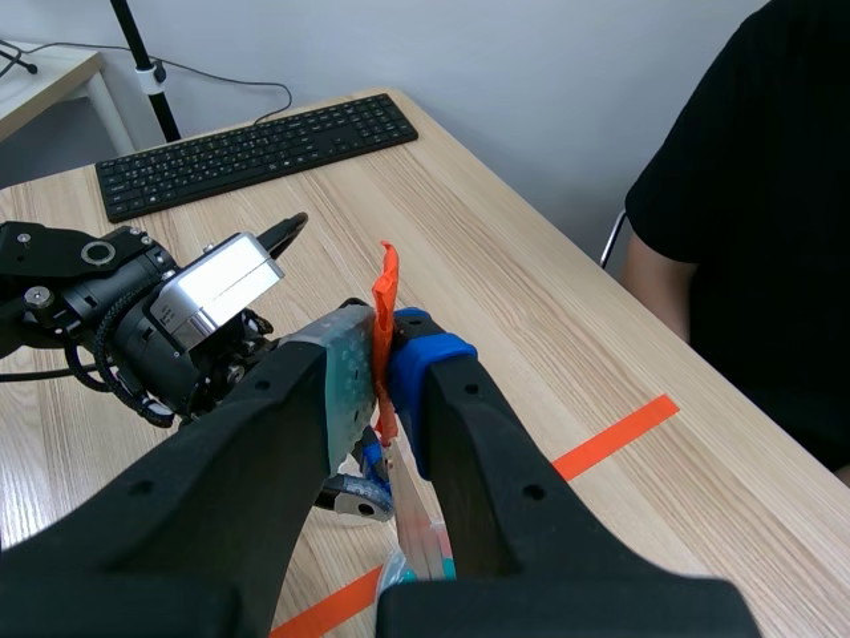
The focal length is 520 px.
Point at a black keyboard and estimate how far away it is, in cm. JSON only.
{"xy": [146, 182], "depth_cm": 66.1}
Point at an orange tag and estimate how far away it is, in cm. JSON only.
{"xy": [381, 351], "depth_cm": 12.4}
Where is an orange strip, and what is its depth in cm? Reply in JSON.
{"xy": [355, 597], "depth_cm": 37.7}
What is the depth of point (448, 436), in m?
0.090
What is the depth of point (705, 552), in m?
0.401
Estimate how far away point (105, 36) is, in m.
0.891
